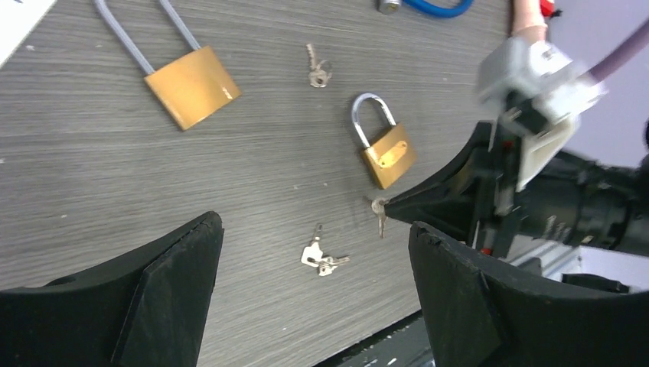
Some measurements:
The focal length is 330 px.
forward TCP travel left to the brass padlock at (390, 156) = 17.6 centimeters.
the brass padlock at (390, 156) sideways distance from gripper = 7.7 centimeters right.
